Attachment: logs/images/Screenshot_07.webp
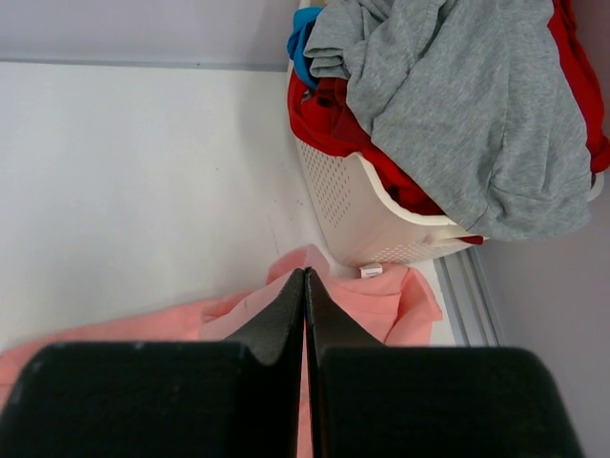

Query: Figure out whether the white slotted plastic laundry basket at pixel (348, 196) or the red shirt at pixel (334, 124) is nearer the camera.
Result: red shirt
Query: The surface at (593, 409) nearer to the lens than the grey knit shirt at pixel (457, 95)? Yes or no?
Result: no
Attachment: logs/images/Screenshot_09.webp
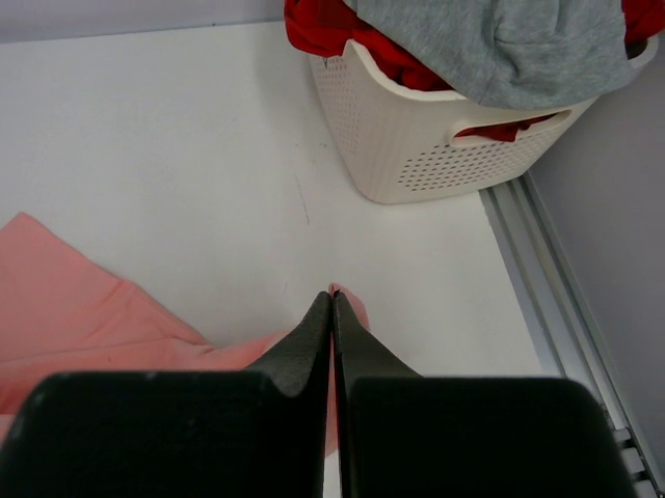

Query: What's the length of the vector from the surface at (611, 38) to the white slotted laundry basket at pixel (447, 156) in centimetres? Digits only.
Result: 15.0
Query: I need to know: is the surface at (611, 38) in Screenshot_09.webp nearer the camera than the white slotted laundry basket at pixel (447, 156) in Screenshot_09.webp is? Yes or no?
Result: yes
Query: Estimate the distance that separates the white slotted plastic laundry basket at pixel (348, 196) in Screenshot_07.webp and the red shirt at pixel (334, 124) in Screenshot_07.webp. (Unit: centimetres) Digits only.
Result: 8.4
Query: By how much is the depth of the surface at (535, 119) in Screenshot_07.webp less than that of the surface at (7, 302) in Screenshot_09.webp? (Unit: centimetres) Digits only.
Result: 12.1
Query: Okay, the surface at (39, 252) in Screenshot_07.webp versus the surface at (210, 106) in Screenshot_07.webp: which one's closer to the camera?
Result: surface at (39, 252) in Screenshot_07.webp
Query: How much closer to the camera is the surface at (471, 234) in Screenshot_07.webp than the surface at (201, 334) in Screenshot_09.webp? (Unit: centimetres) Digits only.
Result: 6.1
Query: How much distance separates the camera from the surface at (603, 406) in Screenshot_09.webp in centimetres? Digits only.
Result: 42.4
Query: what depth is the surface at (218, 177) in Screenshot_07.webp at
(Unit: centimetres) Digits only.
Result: 49.5
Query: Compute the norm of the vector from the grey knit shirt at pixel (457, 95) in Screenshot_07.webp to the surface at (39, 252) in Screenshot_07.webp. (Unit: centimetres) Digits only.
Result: 45.6
